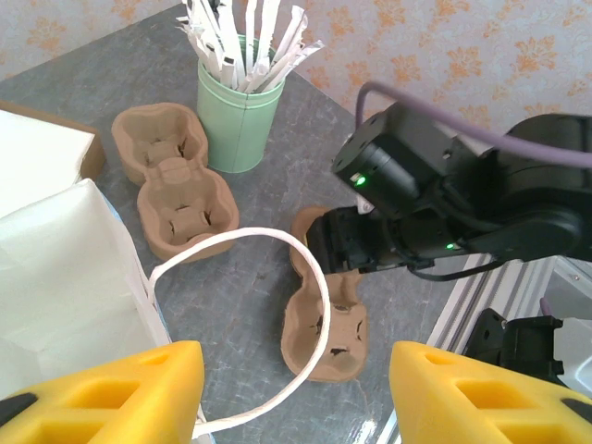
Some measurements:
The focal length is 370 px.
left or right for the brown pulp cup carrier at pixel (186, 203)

From what I can see, left.

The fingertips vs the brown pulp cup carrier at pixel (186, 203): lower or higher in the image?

The fingertips are lower in the image.

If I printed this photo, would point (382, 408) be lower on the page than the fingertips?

Yes.

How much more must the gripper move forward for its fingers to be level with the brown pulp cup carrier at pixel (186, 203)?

35.1 cm more.

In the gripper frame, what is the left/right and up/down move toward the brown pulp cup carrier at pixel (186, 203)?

It's 13.9 cm to the left and 10.5 cm down.

